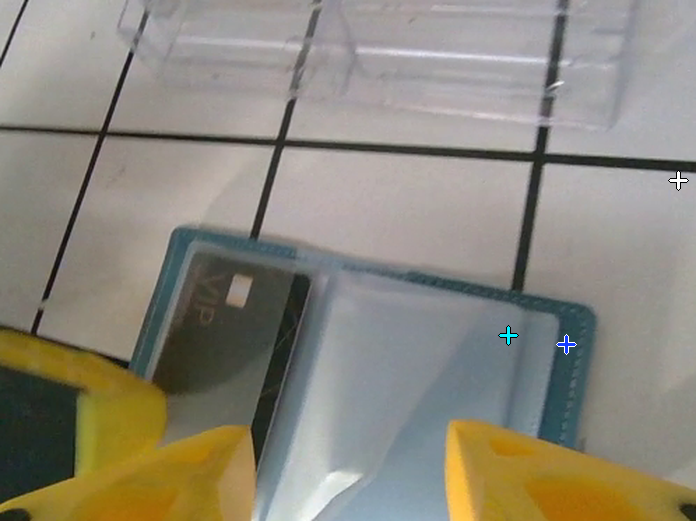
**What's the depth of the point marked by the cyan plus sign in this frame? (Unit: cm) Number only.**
16.5

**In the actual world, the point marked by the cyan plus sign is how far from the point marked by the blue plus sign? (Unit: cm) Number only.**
1.6

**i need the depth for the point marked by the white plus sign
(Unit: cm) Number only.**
16.7

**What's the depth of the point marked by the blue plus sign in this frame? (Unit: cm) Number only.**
16.1

